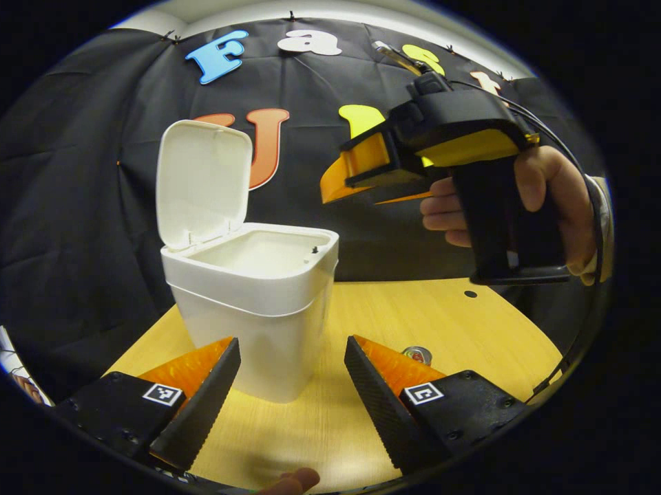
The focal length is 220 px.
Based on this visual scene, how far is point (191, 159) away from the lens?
0.713 ft

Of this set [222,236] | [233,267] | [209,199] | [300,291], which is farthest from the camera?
[233,267]

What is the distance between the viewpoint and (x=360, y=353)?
11.8 centimetres

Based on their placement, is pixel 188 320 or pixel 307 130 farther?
pixel 307 130

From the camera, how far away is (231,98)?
18.79 inches

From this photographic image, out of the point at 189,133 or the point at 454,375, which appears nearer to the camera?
the point at 454,375

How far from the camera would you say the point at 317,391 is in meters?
0.30

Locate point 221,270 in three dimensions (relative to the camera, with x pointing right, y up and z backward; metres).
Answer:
(-0.095, -0.023, -0.175)

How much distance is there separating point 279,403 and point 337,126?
737 millimetres

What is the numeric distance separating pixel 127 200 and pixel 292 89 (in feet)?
2.19

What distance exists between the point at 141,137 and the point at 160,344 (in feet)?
2.33

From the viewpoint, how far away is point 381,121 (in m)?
0.54

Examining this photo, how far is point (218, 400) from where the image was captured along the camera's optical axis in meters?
0.08

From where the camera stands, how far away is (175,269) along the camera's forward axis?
0.623 ft

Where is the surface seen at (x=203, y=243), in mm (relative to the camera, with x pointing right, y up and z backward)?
(-178, 8, -274)

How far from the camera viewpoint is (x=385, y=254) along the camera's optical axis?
0.68m

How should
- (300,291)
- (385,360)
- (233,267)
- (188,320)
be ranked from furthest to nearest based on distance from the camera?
(233,267) > (188,320) > (300,291) > (385,360)

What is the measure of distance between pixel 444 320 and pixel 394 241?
306 mm

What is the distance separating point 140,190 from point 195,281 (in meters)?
0.60

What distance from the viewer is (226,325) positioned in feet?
0.66

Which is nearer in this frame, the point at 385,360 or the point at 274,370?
the point at 385,360

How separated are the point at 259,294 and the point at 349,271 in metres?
0.55

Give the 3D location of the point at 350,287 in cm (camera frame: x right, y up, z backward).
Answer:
(6.6, -14.7, -70.2)
